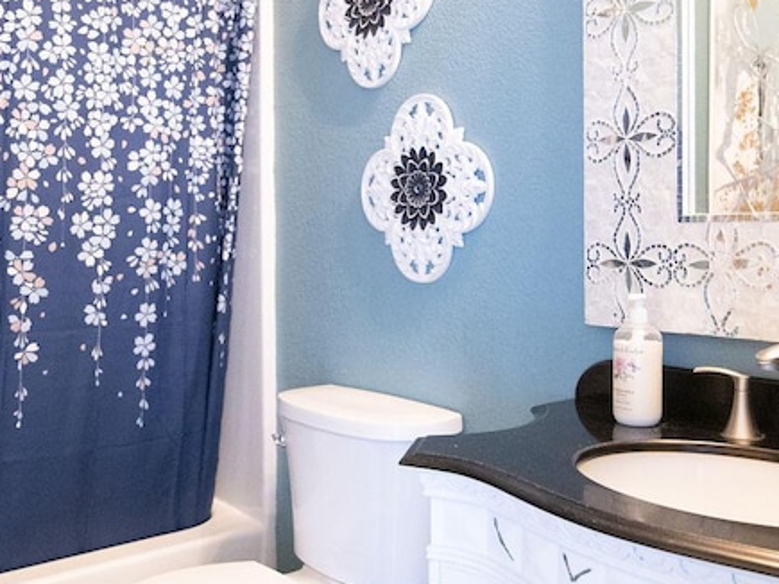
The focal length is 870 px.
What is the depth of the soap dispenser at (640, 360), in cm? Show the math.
Opposite edges: (638, 291), (637, 428)
Real span ≈ 19.5 cm
Span in pixels = √((638 − 637)² + (428 − 291)²) = 137 px
Depth = focal length × real span / span in pixels = 870 × 19.5 / 137 = 123.8 cm
